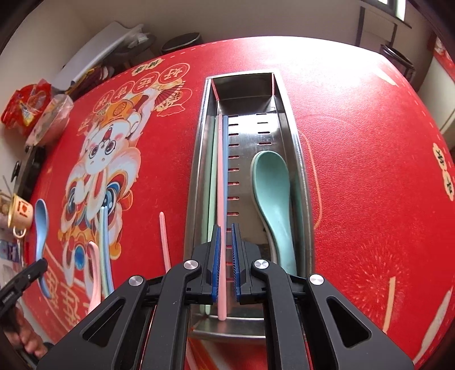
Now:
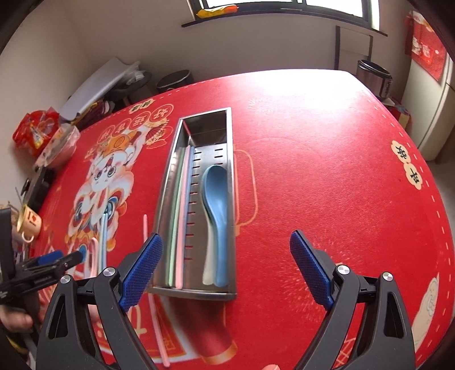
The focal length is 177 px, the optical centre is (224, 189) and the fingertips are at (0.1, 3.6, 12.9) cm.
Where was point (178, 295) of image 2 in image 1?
[230, 340]
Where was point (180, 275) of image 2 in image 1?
[223, 302]
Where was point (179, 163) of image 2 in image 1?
[209, 137]
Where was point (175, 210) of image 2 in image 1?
[210, 206]
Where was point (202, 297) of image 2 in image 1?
[260, 342]
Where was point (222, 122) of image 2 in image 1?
[263, 88]
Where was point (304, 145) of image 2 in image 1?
[362, 132]
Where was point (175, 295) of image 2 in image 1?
[227, 341]
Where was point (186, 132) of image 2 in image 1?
[214, 96]
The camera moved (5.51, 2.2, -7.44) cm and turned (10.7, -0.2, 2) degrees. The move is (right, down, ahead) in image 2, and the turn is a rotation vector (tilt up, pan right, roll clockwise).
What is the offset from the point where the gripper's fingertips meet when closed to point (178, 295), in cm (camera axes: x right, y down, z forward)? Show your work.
Match in image 1: (230, 340)
Lens distortion: too large to triangulate
Depth by eye ≈ 14.5 cm
Right of the camera ≈ -4.5 cm
Down from the camera ≈ 10.3 cm
From the fingertips = (right, down, depth) - fingertips = (-4.5, 10.3, 14.5) - (0.1, 3.6, 12.9) = (-4.6, 6.7, 1.6) cm
Is that point where the fingertips would close? no
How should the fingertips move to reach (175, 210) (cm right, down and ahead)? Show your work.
Match in image 1: (210, 206)
Lens distortion: small
Corrected for the turn = (210, 206) rotated by (-10.7, 0.2, -2) degrees = (211, 241)
Parallax in x = 211 - 175 = 36 px
Pixels from centre = 211 - 224 = -13 px
Depth = (focal length * move right - pixels from centre * move ahead) / parallax = (177 * 5.51 - (-13) * (-7.44)) / 36 = (975.27 - 96.72) / 36 = 878.55 / 36 = 24.4 cm
Right of the camera ≈ -6.9 cm
Down from the camera ≈ 3.0 cm
From the fingertips = (right, down, depth) - fingertips = (-6.9, 3.0, 24.4) - (0.1, 3.6, 12.9) = (-7.0, -0.6, 11.5) cm
Is that point where the fingertips would close? no
